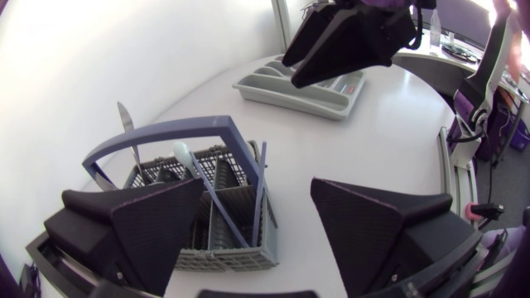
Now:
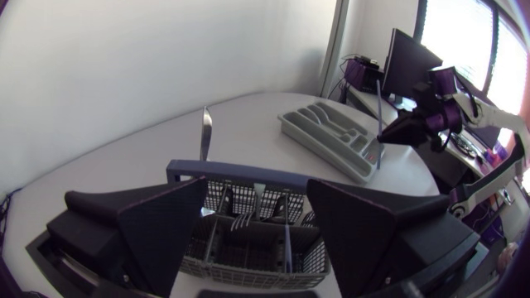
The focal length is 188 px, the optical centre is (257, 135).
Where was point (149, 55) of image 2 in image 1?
[100, 82]
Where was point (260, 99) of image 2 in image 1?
[223, 78]
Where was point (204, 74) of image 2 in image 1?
[158, 77]
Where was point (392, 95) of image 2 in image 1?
hidden
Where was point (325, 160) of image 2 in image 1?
[294, 109]
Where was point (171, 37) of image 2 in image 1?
[112, 59]
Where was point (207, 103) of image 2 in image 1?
[174, 100]
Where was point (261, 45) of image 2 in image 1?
[204, 28]
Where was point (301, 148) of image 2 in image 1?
[266, 107]
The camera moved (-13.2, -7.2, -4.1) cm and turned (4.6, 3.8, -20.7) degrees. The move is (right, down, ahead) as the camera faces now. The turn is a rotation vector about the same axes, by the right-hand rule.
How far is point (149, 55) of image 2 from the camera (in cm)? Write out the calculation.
In image 1: (100, 82)
Lens distortion: too large to triangulate
Estimated depth: about 48.2 cm
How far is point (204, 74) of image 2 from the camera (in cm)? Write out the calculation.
In image 1: (158, 77)
Lens distortion: too large to triangulate
Estimated depth: about 67.9 cm
